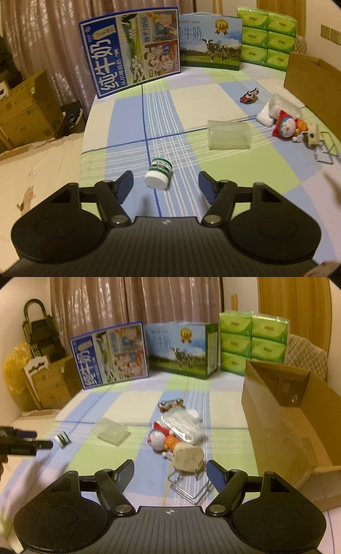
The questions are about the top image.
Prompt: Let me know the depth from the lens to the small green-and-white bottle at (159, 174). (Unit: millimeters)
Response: 193 millimeters.

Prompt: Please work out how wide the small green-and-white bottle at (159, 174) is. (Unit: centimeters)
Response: 2.9 centimeters.

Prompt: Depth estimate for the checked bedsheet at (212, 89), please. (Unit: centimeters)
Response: 40.3 centimeters.

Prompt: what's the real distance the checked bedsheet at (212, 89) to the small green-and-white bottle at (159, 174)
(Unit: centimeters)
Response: 30.2 centimeters.

